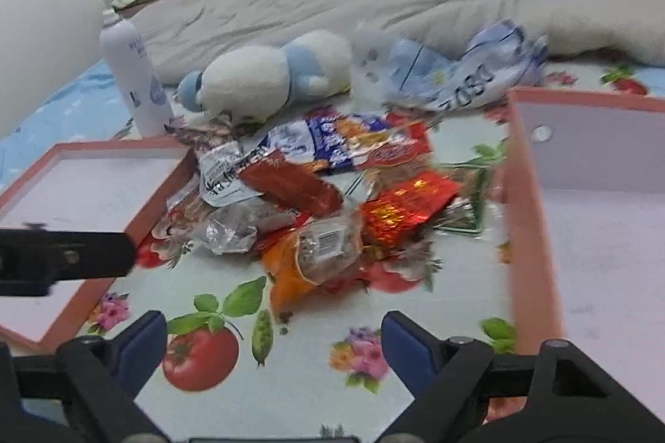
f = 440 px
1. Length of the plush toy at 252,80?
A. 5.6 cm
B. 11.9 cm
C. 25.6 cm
C
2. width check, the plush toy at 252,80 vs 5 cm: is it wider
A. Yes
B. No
A
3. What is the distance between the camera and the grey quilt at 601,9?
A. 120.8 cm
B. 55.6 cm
B
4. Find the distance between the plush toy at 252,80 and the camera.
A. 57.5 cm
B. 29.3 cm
A
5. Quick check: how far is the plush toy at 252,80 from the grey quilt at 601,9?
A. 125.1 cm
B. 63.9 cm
B
